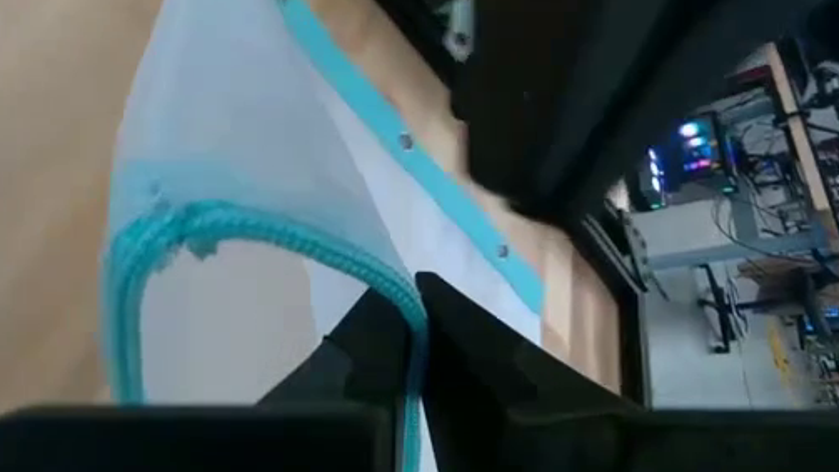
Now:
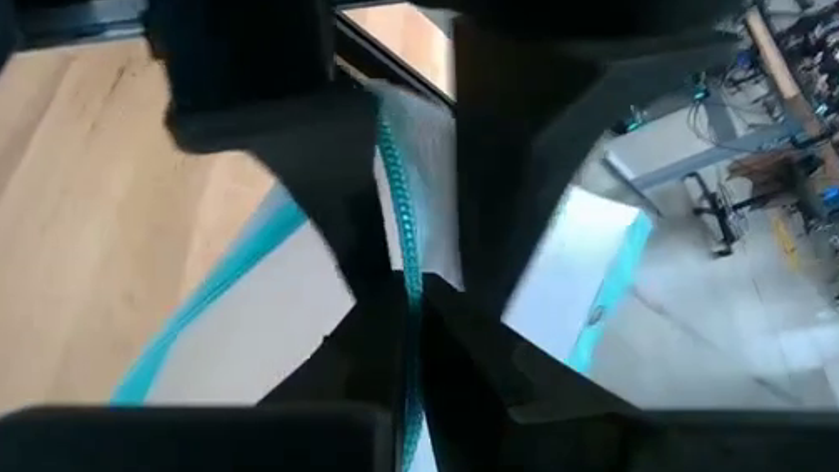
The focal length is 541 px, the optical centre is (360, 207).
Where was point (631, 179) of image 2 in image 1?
[643, 256]
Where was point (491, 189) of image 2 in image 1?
moved
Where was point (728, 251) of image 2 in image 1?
[725, 348]
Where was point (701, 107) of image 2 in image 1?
[726, 202]
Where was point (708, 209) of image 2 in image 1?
[712, 302]
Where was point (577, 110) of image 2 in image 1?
moved
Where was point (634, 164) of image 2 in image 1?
[652, 243]
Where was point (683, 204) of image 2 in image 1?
[689, 292]
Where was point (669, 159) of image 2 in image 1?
[687, 245]
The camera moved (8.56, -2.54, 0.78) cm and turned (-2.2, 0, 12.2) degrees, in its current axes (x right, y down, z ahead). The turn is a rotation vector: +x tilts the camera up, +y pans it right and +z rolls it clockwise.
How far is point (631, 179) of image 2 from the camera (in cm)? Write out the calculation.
In image 1: (643, 256)
Lens distortion: small
Corrected for the turn = (643, 256) rotated by (2.2, 0, -12.2) degrees = (645, 174)
Shift in x = 645 - 631 = 14 px
Pixels from centre = 645 - 360 = 285 px
Depth = (focal length · move right - pixels from centre · move ahead) / shift = (541 · 8.56 - 285 · 0.78) / 14 = (4630.96 - 222.3) / 14 = 4408.66 / 14 = 314.9 cm
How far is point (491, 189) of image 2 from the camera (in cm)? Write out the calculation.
In image 1: it moved, so can't triangulate
Estimated depth ≈ 10.4 cm
